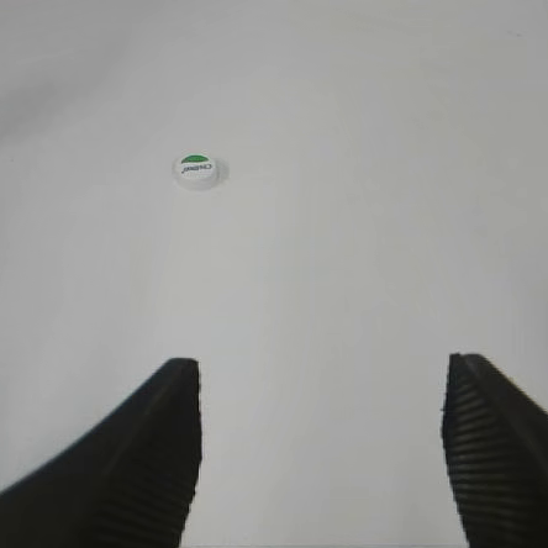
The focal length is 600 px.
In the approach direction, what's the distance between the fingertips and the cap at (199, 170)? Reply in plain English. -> The forward offset of the cap at (199, 170) from the gripper's fingertips along the gripper's axis is 15 inches.
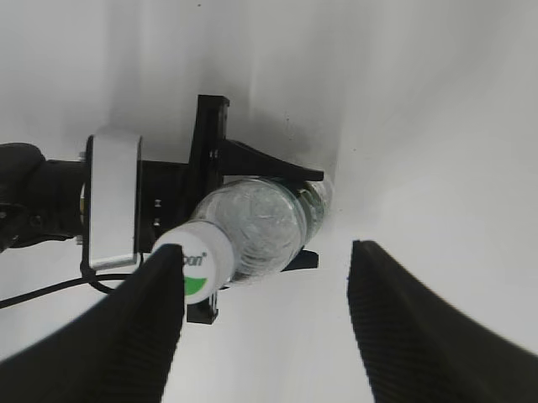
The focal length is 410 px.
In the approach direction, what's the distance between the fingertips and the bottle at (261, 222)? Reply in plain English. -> The forward offset of the bottle at (261, 222) from the gripper's fingertips along the gripper's axis is 3 inches.
